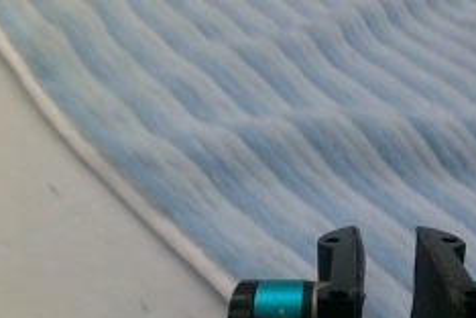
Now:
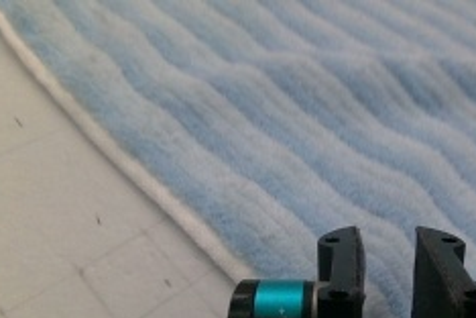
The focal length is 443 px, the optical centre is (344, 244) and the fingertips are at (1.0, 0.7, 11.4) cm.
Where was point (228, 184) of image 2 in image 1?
[263, 248]
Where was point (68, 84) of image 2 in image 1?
[90, 137]
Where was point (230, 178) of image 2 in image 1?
[265, 242]
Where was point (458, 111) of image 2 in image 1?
out of view
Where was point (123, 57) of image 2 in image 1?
[147, 111]
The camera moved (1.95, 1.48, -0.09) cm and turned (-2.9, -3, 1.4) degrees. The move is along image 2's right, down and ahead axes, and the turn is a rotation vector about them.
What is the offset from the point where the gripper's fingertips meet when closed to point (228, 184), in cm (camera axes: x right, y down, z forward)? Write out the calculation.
In image 1: (263, 248)
Lens distortion: small
Corrected for the turn = (263, 248) rotated by (2.9, 3, -1.4) degrees = (287, 227)
Shift in x = 287 − 228 = 59 px
Pixels from centre = 287 − 344 = -57 px
Depth = (focal length × move right − pixels from centre × move ahead) ÷ shift = (443 × 1.95 − (-57) × (-0.09)) ÷ 59 = (863.85 − 5.13) ÷ 59 = 858.72 ÷ 59 = 14.6 cm
Right of the camera = (x − centre x) × depth ÷ focal length = (228 − 344) × 14.6 ÷ 443 = -3.8 cm
Down from the camera = (y − centre y) × depth ÷ focal length = (184 − 244) × 14.6 ÷ 443 = -2.0 cm
Offset = (right, down, depth) − fingertips = (-3.8, -2.0, 14.6) − (1.0, 0.7, 11.4) = (-4.8, -2.7, 3.2) cm
Between the fingers? no
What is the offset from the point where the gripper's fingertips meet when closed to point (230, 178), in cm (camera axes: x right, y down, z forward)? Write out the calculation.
In image 1: (265, 242)
Lens distortion: small
Corrected for the turn = (265, 242) rotated by (2.9, 3, -1.4) degrees = (288, 221)
Shift in x = 288 − 230 = 58 px
Pixels from centre = 288 − 344 = -56 px
Depth = (focal length × move right − pixels from centre × move ahead) ÷ shift = (443 × 1.95 − (-56) × (-0.09)) ÷ 58 = (863.85 − 5.04) ÷ 58 = 858.81 ÷ 58 = 14.8 cm
Right of the camera = (x − centre x) × depth ÷ focal length = (230 − 344) × 14.8 ÷ 443 = -3.8 cm
Down from the camera = (y − centre y) × depth ÷ focal length = (178 − 244) × 14.8 ÷ 443 = -2.2 cm
Offset = (right, down, depth) − fingertips = (-3.8, -2.2, 14.8) − (1.0, 0.7, 11.4) = (-4.8, -2.9, 3.4) cm
Between the fingers? no
